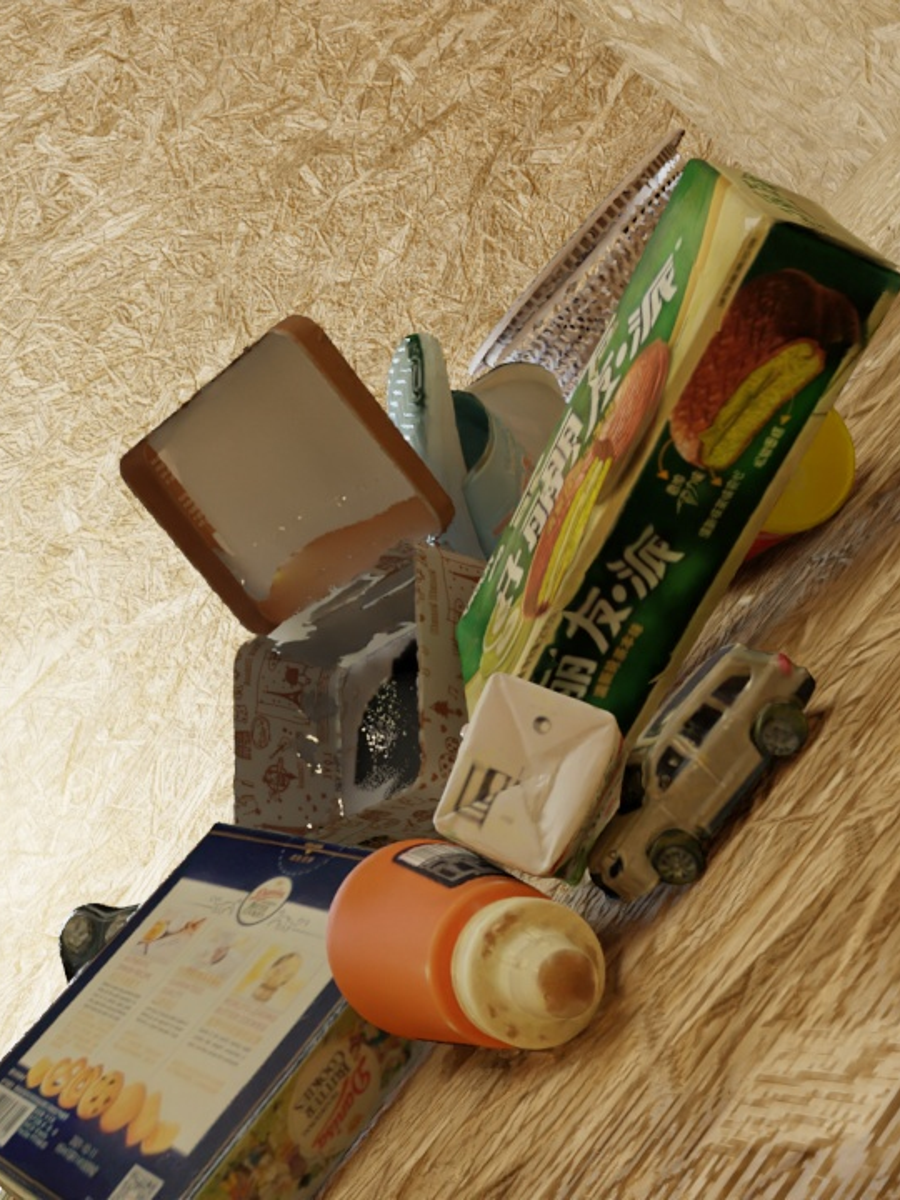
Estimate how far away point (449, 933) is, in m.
0.435
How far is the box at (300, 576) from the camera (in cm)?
78.8
